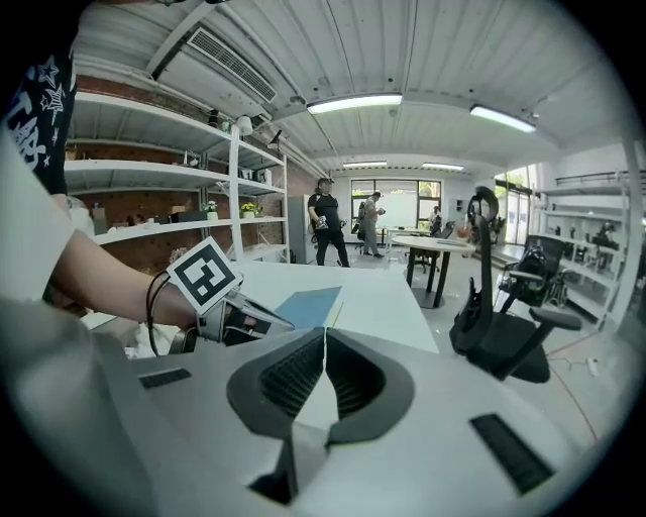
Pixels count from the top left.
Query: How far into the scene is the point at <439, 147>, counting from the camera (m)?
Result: Somewhere near 2.685m.
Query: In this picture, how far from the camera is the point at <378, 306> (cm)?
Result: 37.4cm or so.
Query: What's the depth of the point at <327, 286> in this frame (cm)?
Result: Close to 50.2cm.
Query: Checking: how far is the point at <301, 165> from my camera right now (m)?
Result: 3.732m.
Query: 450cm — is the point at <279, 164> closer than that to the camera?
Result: yes
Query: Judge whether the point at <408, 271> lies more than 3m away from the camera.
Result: no
